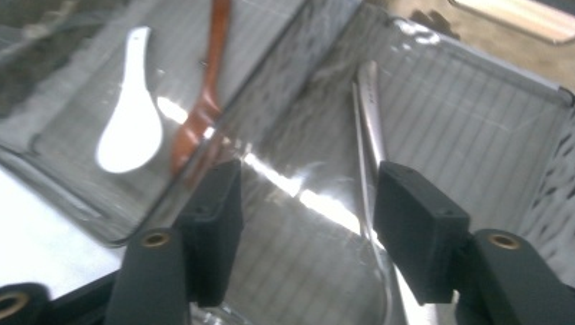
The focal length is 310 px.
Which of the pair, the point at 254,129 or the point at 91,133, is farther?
the point at 91,133

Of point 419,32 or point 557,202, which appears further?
point 419,32

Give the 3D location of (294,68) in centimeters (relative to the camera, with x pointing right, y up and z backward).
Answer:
(0.5, 6.2, -20.6)

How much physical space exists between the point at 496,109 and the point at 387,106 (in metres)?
0.08

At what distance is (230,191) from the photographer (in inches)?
3.32

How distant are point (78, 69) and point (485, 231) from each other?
291 millimetres

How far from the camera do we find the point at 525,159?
0.22m

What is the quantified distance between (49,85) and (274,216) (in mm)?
211

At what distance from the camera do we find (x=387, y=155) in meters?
0.21

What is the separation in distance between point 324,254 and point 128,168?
13.6 cm

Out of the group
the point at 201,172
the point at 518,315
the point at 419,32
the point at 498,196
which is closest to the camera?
the point at 518,315

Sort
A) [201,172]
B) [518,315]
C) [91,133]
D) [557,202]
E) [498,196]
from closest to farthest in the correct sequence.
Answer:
[518,315]
[201,172]
[557,202]
[498,196]
[91,133]

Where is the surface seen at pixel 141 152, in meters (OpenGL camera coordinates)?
(-0.095, 0.007, -0.201)

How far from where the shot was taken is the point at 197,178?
0.16 m

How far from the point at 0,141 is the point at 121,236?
129 mm

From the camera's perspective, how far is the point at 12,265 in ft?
0.66

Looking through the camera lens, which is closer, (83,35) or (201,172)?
(201,172)

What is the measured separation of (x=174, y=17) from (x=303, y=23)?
144 mm

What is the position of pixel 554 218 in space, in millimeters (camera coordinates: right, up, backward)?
(150, -31, -177)

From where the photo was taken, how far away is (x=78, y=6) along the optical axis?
23.3 centimetres

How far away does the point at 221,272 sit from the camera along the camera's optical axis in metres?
0.07

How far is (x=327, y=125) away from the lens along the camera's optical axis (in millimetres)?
229

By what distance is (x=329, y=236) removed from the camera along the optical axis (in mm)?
203
